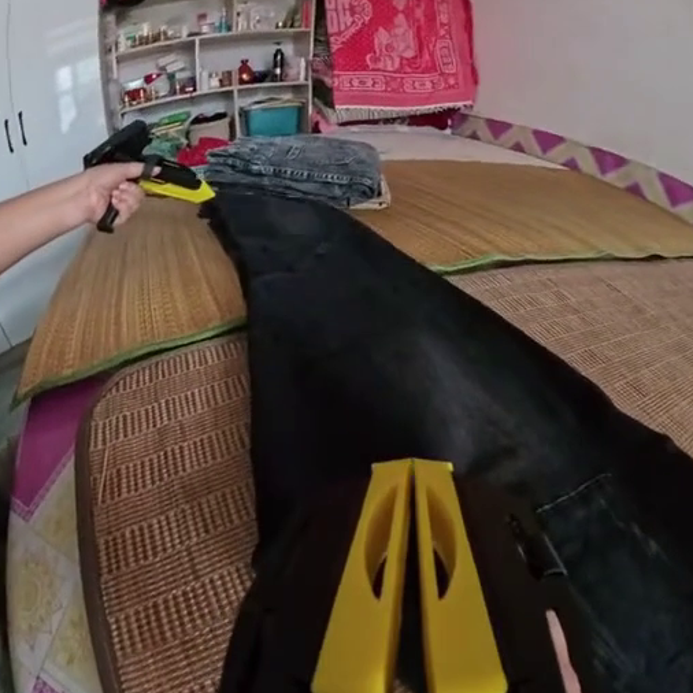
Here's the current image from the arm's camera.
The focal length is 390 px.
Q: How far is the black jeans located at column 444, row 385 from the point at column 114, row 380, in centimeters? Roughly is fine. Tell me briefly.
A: Best guess: 49 centimetres.
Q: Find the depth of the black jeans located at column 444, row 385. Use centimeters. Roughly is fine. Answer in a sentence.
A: I'd estimate 48 centimetres.
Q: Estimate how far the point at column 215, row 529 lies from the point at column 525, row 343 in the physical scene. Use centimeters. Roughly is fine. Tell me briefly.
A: About 48 centimetres apart.
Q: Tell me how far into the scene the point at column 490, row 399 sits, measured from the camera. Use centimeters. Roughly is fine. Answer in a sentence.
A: I'd estimate 45 centimetres.
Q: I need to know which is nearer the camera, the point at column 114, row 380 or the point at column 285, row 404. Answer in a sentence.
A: It looks like the point at column 285, row 404 is nearer.
